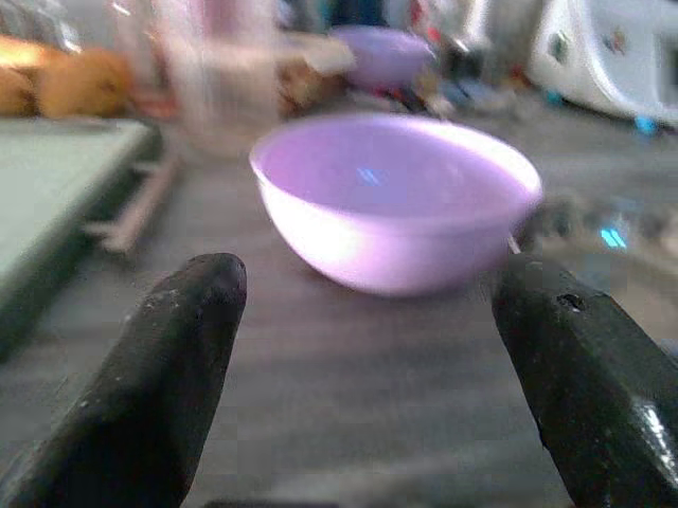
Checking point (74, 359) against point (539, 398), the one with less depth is point (539, 398).
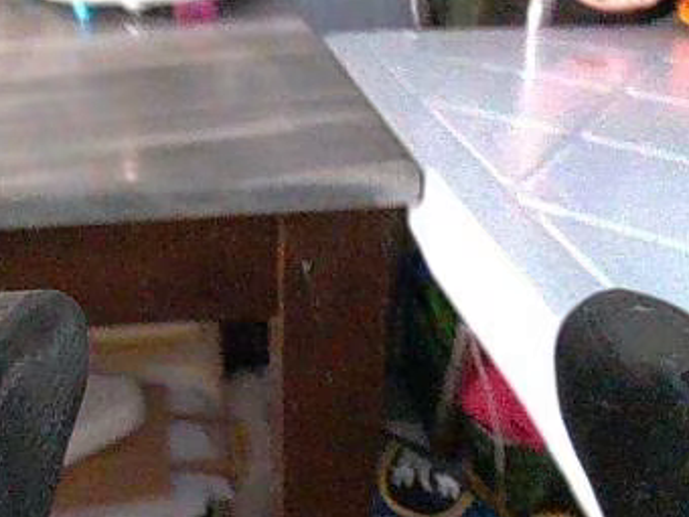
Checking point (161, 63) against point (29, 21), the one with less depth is point (161, 63).
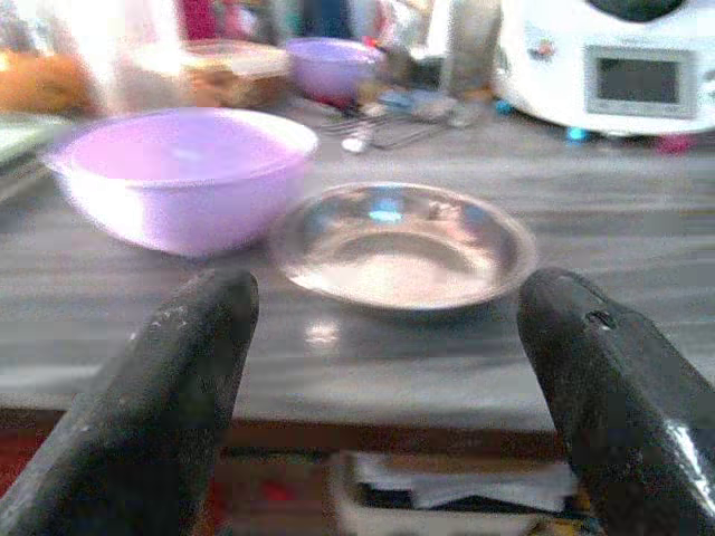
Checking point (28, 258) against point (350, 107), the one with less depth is point (28, 258).
